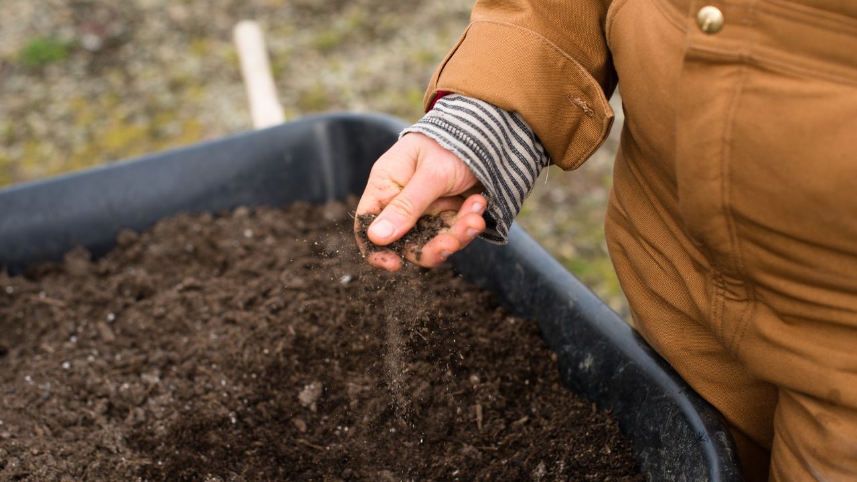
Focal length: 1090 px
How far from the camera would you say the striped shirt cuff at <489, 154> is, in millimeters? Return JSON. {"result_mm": 810}
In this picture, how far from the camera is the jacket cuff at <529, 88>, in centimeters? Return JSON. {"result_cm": 81.2}
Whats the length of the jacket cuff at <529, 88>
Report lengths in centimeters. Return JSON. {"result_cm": 13.2}
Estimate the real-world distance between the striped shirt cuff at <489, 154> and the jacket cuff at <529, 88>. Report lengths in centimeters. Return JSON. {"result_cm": 5.9}
